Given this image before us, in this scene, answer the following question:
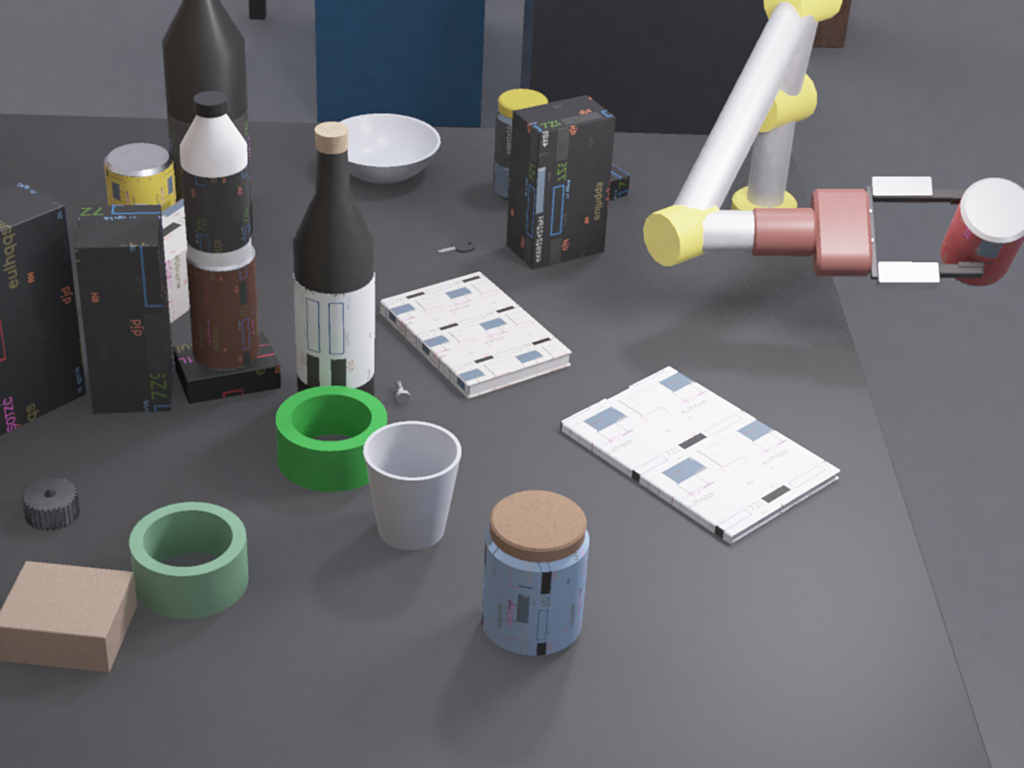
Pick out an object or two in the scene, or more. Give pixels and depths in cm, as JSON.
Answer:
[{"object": "cup", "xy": [412, 500], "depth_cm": 153.3}, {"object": "book", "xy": [475, 334], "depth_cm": 184.1}]

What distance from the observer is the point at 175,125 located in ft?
6.291

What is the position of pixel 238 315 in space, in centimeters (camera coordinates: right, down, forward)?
(-26.5, -6.6, 170.9)

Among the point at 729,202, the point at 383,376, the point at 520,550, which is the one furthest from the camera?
the point at 729,202

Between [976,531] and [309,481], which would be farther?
[976,531]

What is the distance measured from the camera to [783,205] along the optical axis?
2.063 meters

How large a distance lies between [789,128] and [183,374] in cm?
74.5

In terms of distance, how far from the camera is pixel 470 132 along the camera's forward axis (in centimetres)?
226.0

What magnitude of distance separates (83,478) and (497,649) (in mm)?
441

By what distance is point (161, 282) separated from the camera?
1661mm

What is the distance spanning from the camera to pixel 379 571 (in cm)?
155.1

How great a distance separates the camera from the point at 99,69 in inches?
158.12

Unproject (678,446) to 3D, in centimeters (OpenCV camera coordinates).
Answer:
(16.1, 6.0, 170.6)

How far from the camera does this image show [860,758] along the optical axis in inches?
54.83

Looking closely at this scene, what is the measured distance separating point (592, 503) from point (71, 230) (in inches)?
29.26

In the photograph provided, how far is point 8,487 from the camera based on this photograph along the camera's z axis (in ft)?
5.332

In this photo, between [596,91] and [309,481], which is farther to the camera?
[596,91]

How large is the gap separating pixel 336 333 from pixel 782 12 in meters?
0.619
